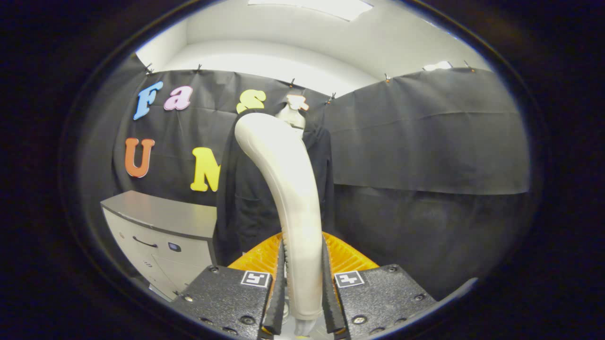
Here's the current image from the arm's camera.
The camera's distance to pixel (208, 87) is greater than its distance to pixel (400, 187) by 4.8 inches.
Seen from the camera, pixel (314, 72) lies at a depth of 33.0 inches.
From the lens, pixel (292, 251) is about 3.8 inches away.
The range from the camera to pixel (177, 178) is 19.7 inches.
